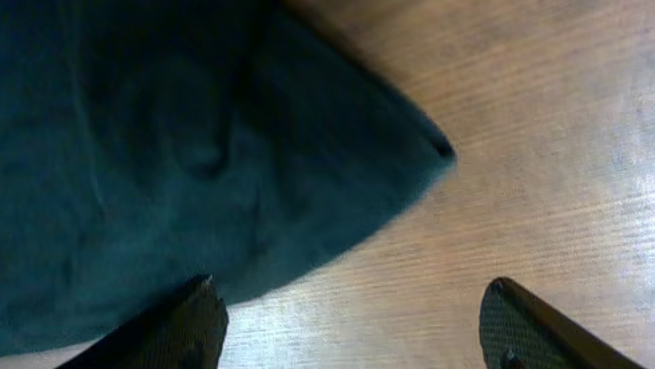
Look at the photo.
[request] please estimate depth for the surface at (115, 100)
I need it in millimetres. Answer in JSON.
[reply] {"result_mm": 154}
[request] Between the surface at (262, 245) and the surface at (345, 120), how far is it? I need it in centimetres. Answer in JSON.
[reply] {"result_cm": 5.9}
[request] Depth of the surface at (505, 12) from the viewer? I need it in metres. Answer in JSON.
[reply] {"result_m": 0.109}
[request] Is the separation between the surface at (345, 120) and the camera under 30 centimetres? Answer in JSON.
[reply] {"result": true}
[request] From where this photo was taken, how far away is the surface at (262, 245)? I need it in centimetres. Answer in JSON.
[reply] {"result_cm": 16.2}
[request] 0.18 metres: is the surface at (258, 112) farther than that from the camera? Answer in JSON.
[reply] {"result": false}
